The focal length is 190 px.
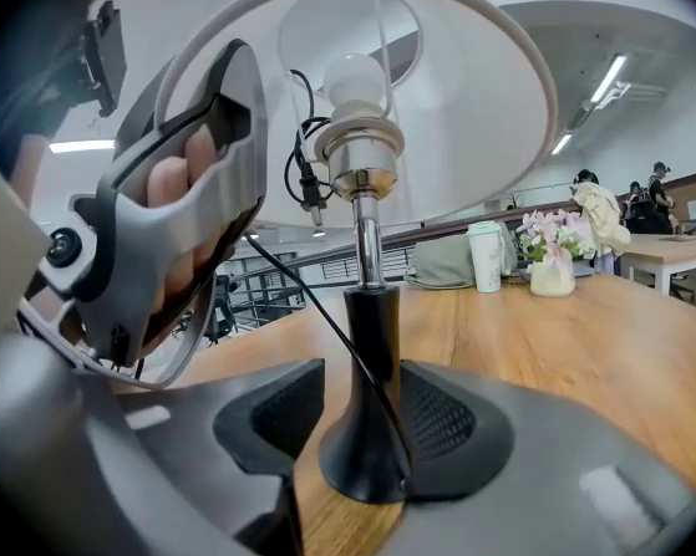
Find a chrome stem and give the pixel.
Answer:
[364,243]

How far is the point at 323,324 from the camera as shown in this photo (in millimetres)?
455

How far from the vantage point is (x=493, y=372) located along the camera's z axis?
0.154 m

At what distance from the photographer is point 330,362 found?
0.266 m

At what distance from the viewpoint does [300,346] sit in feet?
1.124

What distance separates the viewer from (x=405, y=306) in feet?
1.479

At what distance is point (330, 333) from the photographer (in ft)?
1.259

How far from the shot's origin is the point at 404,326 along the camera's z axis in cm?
33.6

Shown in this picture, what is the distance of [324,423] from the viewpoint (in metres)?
0.154
